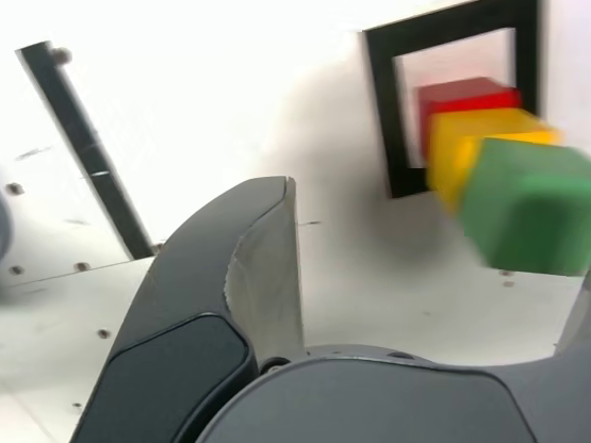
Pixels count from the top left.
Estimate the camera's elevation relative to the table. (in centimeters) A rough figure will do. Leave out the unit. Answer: 25
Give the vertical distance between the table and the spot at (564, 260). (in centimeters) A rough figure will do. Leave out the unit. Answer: 13
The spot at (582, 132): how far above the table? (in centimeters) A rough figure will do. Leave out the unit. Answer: 0
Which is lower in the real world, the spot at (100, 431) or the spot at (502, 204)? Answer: spot at (502, 204)
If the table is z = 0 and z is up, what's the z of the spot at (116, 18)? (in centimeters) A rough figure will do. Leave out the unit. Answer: 0
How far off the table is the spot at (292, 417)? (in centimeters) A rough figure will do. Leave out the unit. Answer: 21
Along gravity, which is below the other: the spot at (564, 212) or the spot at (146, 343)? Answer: spot at (564, 212)
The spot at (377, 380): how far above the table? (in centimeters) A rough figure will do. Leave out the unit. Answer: 21
